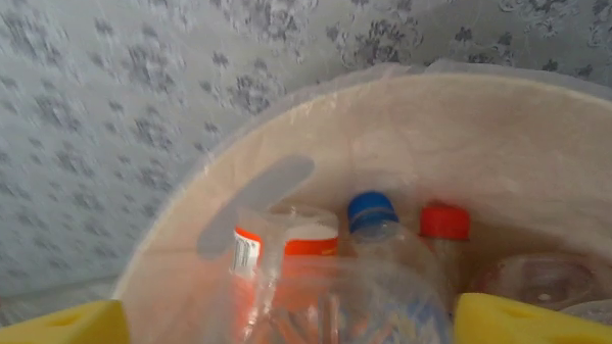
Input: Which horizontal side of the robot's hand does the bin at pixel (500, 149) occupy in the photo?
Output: right
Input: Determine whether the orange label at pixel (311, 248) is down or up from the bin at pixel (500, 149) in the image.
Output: down
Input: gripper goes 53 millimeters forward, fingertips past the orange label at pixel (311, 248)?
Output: no
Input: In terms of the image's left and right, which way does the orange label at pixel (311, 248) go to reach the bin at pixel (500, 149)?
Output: right
